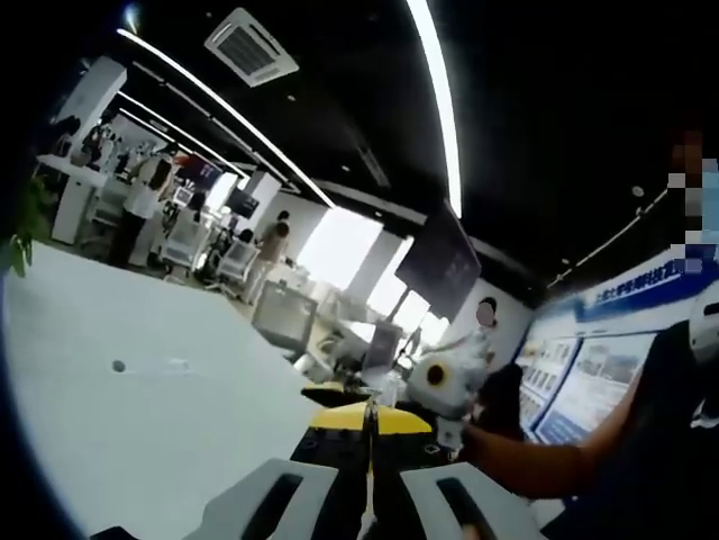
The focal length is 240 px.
Order pixel (352,246) and pixel (563,300) by distance to the camera: which is closest? Answer in a sentence. Answer: That would be pixel (563,300).
Pixel (446,110) closer than 1 m to the lens? Answer: nope
Is the camera more than 2.3 m away from pixel (512,269)? Answer: yep
So how far is pixel (291,114) from pixel (352,246) in m? Tell me briefly. Answer: Best guess: 3.03 m.
How far does the camera sit from pixel (412,227) in m? Tell me briefly. Answer: 4.72 m from the camera.
In this picture, how far from the camera is pixel (403,243) in m? Answer in a sentence. Answer: It's roughly 4.77 m from the lens.
